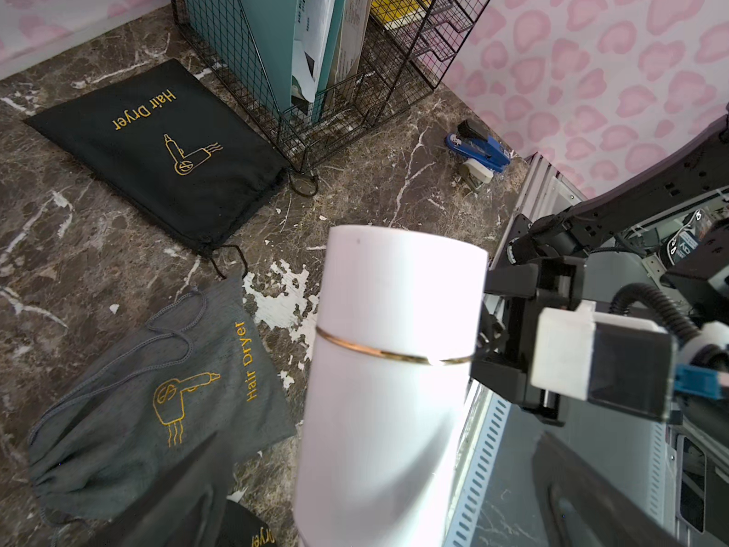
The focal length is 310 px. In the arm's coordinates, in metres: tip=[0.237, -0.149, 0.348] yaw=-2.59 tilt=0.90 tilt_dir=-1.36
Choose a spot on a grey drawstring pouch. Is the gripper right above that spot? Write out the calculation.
Grey drawstring pouch: pixel (185, 381)
Where the gripper would land: (369, 441)
Error right in the picture ≈ -0.095 m
Error up in the picture ≈ 0.027 m
Picture right, in the arm's axes = (cos(yaw), sin(yaw)) = (cos(-2.59), sin(-2.59)) = (-0.852, -0.524)
Picture up, in the arm's axes = (-sin(yaw), cos(yaw)) = (0.524, -0.852)
Move = error right * picture right + error up * picture up = -0.095 * (-0.852, -0.524) + 0.027 * (0.524, -0.852) = (0.095, 0.027) m
New position = tip + move = (0.237, -0.149) + (0.095, 0.027) = (0.332, -0.122) m
Distance to move = sqrt(0.095^2 + 0.027^2) = 0.099 m
Lined up (within 0.02 m)? 0.099 >= 0.02, so no
